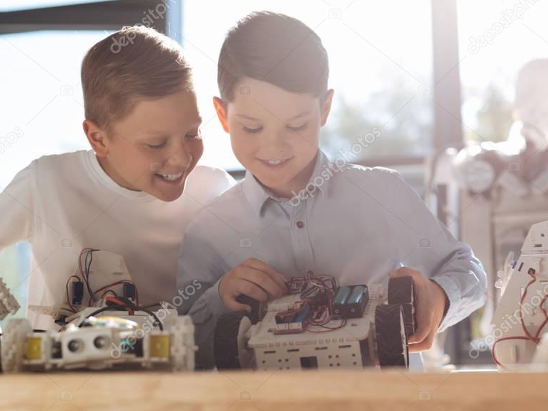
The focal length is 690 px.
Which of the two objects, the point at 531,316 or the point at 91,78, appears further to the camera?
the point at 91,78

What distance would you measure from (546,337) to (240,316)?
1.47ft

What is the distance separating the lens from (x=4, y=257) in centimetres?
136

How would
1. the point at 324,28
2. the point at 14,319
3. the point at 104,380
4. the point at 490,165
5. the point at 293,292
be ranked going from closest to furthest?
the point at 104,380
the point at 14,319
the point at 293,292
the point at 324,28
the point at 490,165

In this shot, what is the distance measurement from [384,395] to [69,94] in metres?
1.03

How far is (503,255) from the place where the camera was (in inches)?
82.7

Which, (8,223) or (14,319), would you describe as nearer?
(14,319)

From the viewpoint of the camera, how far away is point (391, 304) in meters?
0.97

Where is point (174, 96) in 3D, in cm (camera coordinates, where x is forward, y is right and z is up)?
(120, -17, 19)

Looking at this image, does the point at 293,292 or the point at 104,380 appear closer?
the point at 104,380

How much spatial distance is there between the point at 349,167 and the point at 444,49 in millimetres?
1318

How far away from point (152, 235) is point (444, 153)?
1363mm

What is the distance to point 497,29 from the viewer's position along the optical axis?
77.0 inches

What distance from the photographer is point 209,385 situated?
683mm

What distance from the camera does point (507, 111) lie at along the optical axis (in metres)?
2.55

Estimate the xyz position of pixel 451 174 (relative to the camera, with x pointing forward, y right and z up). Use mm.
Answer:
(2232, 576, 101)

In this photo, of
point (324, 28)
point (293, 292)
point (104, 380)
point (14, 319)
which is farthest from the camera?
point (324, 28)

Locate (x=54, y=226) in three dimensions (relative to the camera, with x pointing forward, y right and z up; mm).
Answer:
(1243, -388, -38)

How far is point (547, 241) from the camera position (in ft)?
3.16

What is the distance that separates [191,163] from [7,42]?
1.07 m

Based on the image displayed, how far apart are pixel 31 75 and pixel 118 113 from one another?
0.76 metres

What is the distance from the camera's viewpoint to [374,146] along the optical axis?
2668 mm

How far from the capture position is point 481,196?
86.5 inches
